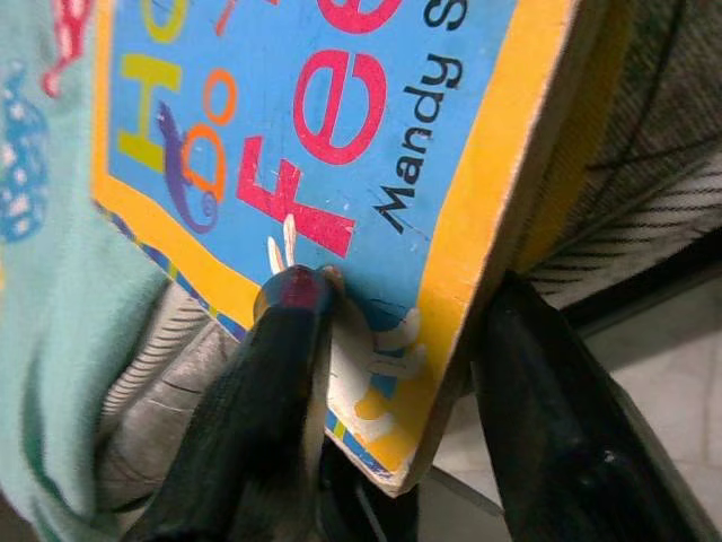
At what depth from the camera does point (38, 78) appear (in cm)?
27.5

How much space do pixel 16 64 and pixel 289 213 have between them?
12.46 inches

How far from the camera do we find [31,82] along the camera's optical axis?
287 millimetres

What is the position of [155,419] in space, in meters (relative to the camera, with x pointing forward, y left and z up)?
(0.193, 0.088, -0.064)

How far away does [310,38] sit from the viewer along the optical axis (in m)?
0.101

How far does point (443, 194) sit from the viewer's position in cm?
8.3

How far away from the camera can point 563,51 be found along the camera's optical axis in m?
0.065

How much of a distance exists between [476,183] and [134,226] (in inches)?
5.57

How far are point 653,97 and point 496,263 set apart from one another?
0.040m

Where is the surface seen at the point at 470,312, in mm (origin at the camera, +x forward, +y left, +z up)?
(83, -20, -8)

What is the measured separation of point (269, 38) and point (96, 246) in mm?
135

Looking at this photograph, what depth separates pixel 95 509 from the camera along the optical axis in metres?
0.272

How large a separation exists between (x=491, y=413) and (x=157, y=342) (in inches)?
5.47

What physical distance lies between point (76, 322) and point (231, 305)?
0.107 meters

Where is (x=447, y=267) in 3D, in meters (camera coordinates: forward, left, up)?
(0.084, -0.016, 0.000)

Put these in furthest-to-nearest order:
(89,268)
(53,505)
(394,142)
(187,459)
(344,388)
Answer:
(53,505) → (89,268) → (344,388) → (394,142) → (187,459)

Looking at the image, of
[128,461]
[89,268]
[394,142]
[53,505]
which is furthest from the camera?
[53,505]

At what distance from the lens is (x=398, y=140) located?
0.088 metres

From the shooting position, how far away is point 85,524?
11.00 inches

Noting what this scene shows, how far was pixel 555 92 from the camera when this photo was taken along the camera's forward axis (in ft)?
0.225

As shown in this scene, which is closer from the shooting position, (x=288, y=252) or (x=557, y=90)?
(x=557, y=90)

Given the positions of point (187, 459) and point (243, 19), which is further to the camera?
point (243, 19)

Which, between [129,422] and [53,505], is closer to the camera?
[129,422]
